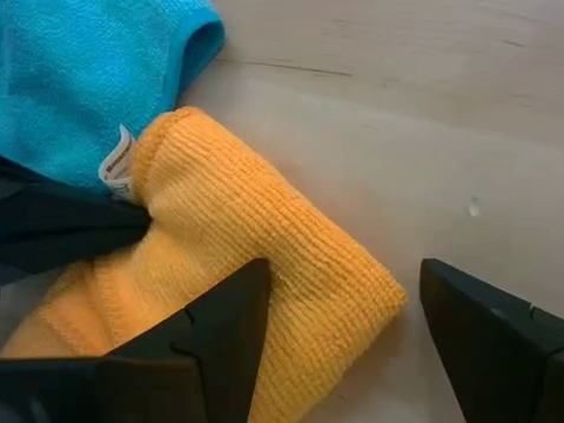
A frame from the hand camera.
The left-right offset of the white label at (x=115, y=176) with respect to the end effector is 85 mm left.
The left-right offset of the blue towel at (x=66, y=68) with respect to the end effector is 109 mm left.
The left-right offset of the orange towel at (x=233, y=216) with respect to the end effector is 35 mm left.
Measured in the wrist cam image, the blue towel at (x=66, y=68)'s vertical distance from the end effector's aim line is 56 mm up.
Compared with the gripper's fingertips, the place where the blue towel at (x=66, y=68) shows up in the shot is higher.
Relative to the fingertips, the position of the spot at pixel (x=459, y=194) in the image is higher.
